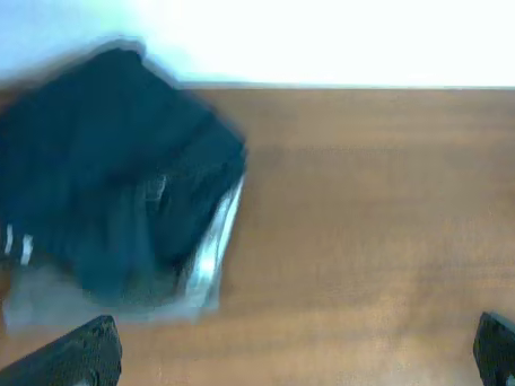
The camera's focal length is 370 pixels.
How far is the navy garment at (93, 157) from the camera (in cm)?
40.6
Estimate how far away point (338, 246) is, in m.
0.560
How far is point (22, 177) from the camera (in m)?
0.371
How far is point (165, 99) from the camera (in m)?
0.445
